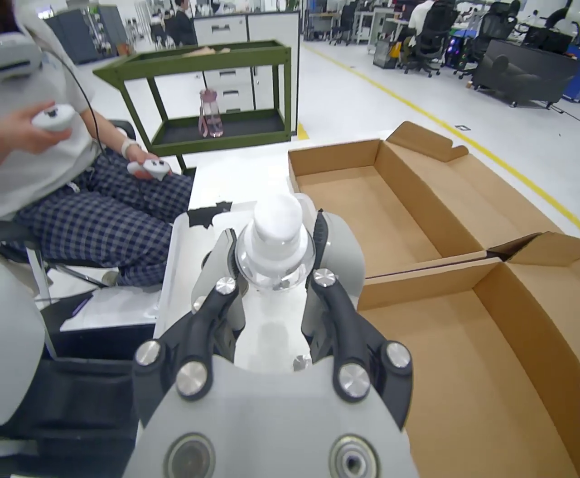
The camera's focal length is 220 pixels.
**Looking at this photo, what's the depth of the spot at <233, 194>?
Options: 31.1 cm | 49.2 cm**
49.2 cm

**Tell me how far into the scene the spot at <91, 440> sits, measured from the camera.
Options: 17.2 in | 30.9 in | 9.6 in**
17.2 in

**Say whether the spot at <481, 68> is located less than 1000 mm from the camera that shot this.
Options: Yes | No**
No

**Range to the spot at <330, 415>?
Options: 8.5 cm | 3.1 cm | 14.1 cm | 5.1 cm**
5.1 cm

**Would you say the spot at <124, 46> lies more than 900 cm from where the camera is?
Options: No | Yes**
No

